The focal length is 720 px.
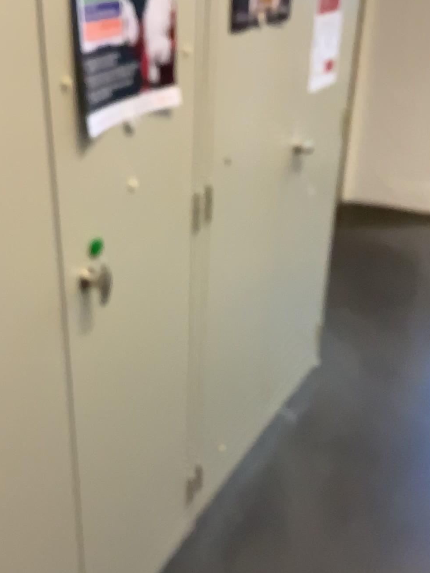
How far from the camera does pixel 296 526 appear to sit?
6.69 feet

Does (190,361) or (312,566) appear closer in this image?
(190,361)

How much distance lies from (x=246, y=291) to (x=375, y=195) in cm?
277

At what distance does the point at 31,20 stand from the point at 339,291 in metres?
2.56

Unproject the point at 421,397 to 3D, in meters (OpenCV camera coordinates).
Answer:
(0.76, 0.41, 2.66)

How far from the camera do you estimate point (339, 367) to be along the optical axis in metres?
2.81

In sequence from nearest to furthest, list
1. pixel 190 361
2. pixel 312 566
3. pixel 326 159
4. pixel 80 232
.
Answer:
pixel 80 232 < pixel 190 361 < pixel 312 566 < pixel 326 159

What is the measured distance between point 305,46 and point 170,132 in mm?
750

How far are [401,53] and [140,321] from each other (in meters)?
3.25

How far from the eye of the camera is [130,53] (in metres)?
1.25

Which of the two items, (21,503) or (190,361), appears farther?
(190,361)

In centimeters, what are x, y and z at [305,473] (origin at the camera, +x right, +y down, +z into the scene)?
(28, 58, 224)

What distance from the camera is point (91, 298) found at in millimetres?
1301

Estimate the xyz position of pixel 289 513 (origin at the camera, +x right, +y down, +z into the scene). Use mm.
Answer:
(215, 655, 2085)

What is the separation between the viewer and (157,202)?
4.73 feet

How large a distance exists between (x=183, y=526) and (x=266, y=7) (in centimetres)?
135

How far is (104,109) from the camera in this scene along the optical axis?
1.20m

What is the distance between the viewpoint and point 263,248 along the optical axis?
79.2 inches

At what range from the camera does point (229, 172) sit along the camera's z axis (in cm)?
172

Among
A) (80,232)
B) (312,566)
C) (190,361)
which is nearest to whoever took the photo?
(80,232)

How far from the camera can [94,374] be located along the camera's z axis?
1.41m

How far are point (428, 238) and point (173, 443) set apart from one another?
2790 millimetres
